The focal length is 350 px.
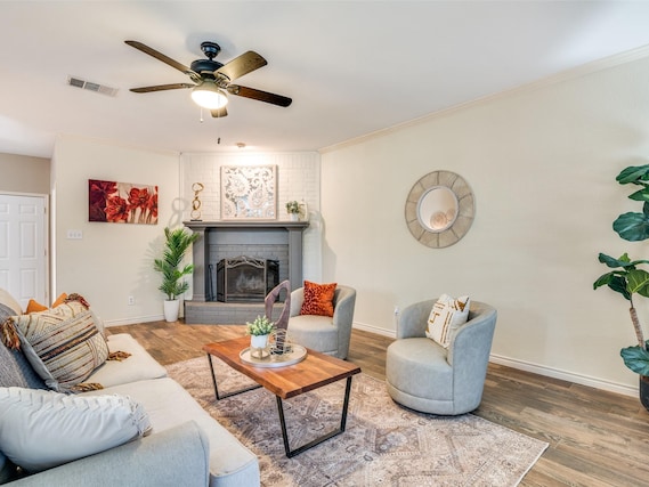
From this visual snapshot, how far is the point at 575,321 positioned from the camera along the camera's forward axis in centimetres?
293

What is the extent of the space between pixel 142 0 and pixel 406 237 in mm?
3334

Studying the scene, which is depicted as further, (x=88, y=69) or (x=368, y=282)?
(x=368, y=282)

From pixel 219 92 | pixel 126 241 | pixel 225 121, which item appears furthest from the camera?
pixel 126 241

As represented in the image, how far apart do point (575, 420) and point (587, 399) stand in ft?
1.39

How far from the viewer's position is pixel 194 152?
224 inches

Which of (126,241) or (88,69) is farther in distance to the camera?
(126,241)

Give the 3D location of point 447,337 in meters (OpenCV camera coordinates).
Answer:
(0.93, 0.71, 2.61)

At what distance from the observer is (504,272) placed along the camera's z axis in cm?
338

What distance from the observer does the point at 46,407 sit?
1.07 meters

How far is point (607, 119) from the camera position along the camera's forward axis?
9.13ft

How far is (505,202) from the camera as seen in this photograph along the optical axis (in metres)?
3.38

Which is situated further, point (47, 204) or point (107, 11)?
point (47, 204)

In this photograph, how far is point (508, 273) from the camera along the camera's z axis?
336 centimetres

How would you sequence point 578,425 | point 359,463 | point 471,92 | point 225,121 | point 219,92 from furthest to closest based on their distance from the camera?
point 225,121, point 471,92, point 219,92, point 578,425, point 359,463

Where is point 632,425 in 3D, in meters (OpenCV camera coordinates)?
(2.06, 1.22, 2.26)

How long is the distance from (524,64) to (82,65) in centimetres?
366

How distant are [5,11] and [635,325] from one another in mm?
4771

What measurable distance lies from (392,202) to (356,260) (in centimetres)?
103

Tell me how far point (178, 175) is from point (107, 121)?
1464 mm

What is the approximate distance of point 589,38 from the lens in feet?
8.07

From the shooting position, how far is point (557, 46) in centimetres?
256

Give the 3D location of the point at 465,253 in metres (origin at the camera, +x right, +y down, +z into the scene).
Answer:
(1.52, 0.11, 3.69)
